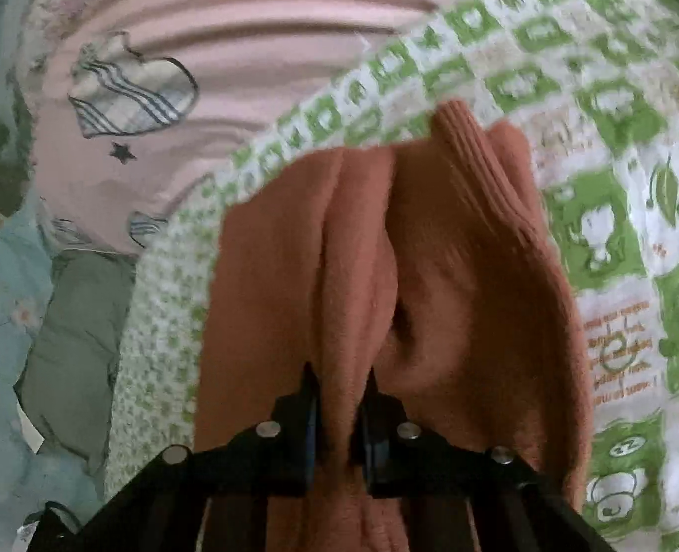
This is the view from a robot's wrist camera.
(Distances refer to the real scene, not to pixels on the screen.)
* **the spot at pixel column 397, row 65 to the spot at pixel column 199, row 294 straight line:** 319 mm
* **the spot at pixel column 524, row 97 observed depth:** 121 mm
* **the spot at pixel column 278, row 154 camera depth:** 305 mm
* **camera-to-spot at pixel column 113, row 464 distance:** 448 mm
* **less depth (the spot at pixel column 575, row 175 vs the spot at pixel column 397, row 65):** the spot at pixel column 575, row 175
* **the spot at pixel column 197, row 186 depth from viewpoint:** 411 mm
